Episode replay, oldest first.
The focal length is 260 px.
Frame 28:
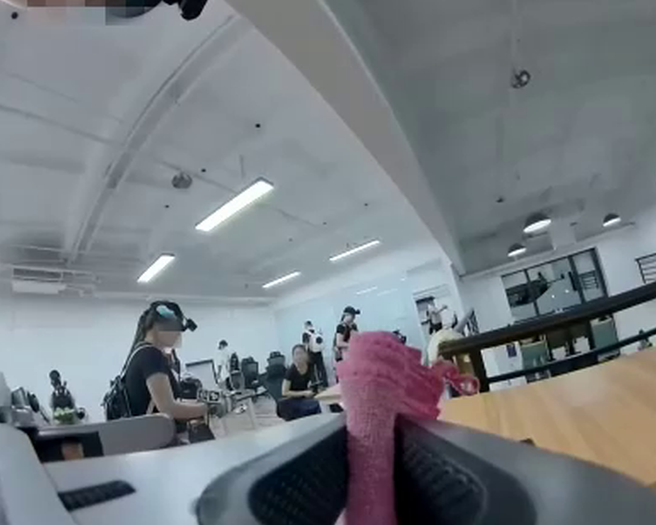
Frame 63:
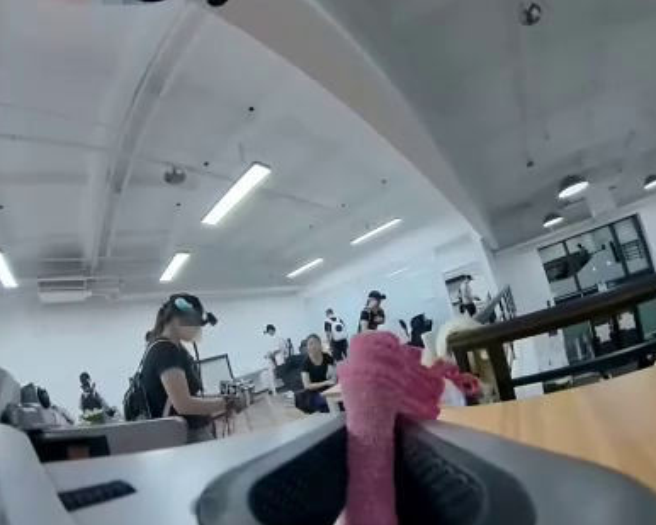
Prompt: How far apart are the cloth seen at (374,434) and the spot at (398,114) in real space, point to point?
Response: 1.5 m

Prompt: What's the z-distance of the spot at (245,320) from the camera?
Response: 5.7 m

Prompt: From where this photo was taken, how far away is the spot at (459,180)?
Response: 2.1 m

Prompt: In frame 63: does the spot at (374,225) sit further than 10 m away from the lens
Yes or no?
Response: No

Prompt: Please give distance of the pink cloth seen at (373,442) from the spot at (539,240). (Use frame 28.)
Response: 6.8 m

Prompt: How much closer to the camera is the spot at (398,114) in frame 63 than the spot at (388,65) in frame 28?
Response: 0.8 m

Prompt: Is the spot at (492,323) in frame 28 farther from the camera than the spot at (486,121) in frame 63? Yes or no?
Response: Yes

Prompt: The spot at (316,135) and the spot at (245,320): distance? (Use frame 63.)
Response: 4.2 m

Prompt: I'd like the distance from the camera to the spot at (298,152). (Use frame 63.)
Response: 3.5 m

